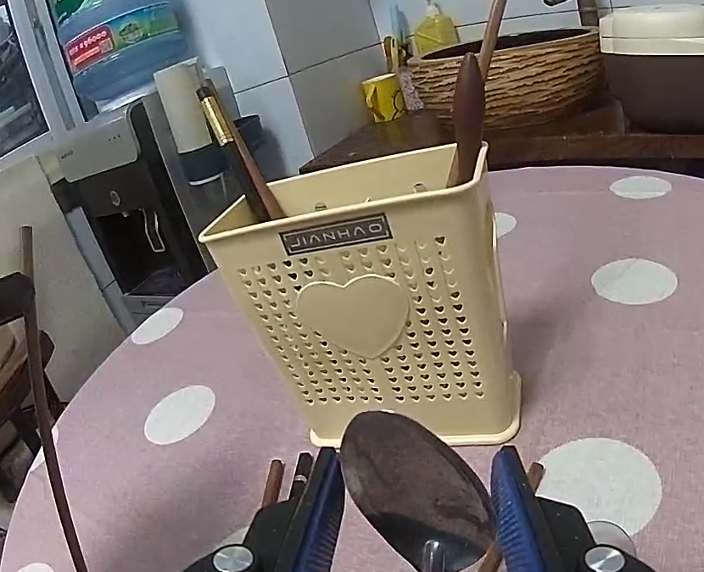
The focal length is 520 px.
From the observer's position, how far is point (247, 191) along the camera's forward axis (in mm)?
300

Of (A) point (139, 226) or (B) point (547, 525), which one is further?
(A) point (139, 226)

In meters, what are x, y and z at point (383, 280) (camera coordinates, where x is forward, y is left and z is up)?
(0.239, -0.015, 0.002)

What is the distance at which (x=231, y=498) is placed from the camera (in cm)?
30.6

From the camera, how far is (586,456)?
0.248 m

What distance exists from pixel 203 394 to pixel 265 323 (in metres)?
0.180

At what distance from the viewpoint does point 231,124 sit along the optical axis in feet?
0.968

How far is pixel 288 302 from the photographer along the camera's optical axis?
0.266 m

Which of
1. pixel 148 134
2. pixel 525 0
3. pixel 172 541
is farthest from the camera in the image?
pixel 525 0

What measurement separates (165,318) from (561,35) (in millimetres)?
906

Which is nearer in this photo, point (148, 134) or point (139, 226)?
point (148, 134)

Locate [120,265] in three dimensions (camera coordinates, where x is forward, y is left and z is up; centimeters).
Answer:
(114.9, 54.7, 5.6)

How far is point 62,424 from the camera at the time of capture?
0.455 meters

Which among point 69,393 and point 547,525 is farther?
point 69,393

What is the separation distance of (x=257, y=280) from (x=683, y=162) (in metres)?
0.700

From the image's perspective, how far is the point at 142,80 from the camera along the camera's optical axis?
0.954 m

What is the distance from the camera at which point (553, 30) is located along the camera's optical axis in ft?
3.092

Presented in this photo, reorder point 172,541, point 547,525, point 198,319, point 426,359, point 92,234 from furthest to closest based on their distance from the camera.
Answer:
point 92,234, point 198,319, point 172,541, point 426,359, point 547,525

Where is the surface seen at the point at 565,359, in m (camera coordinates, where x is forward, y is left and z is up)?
(0.319, -0.139, -0.047)

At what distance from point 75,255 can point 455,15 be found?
105.8 cm

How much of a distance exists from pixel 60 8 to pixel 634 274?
110.6 centimetres

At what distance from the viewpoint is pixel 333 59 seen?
1.106 metres

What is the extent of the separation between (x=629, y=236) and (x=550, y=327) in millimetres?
156
